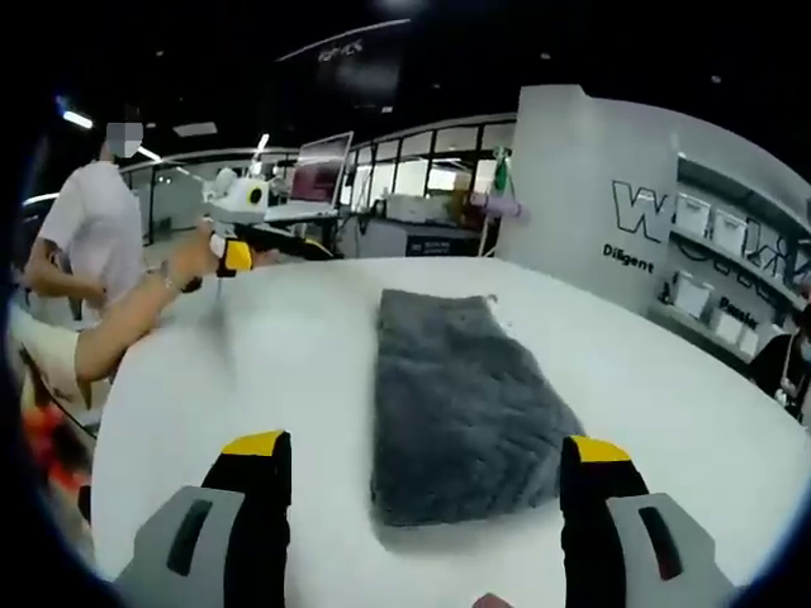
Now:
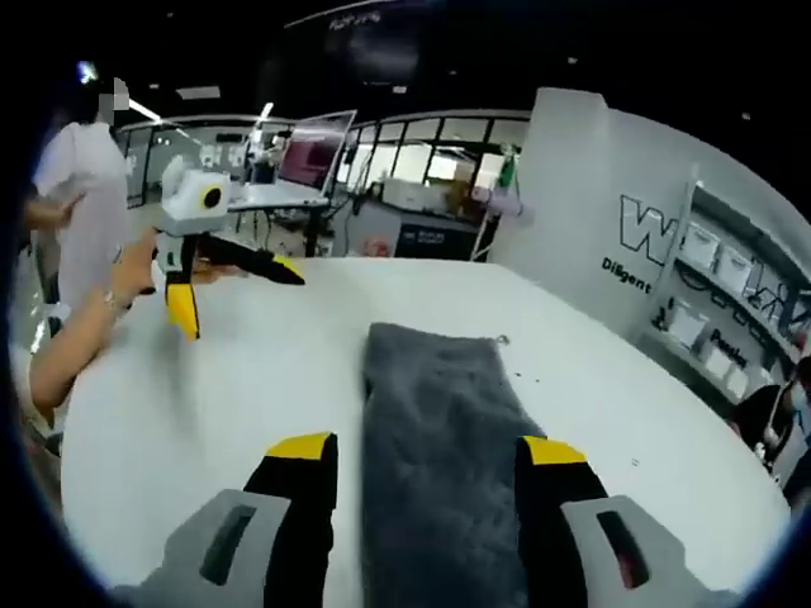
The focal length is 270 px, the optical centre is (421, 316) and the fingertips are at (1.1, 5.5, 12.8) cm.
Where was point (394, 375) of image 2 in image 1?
[401, 320]
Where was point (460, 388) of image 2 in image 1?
[459, 331]
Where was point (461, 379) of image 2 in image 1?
[456, 322]
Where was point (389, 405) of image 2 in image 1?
[398, 345]
